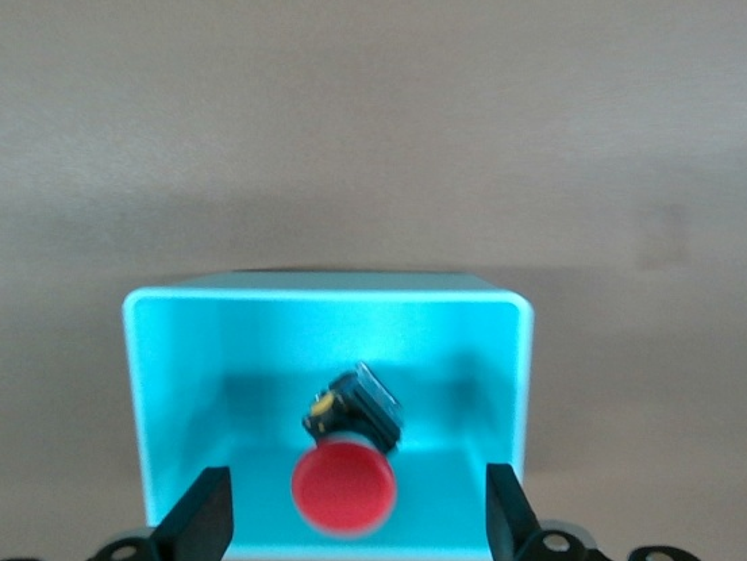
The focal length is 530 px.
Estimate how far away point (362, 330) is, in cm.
25.9
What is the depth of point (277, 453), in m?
0.266
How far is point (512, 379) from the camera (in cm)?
19.4
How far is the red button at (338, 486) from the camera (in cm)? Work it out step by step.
True size ~ 3.7 cm
Endpoints: (294, 478), (394, 498)
Size in pixels = sqrt((394 - 294)**2 + (498 - 478)**2) = 102 px
Depth = focal length * true size / size in pixels = 530 * 3.7 / 102 = 19.2 cm
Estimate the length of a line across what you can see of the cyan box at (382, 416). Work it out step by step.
True size ~ 14.4 cm
Endpoints: (135, 413), (524, 419)
Size in pixels = sqrt((524 - 135)**2 + (419 - 413)**2) = 389 px
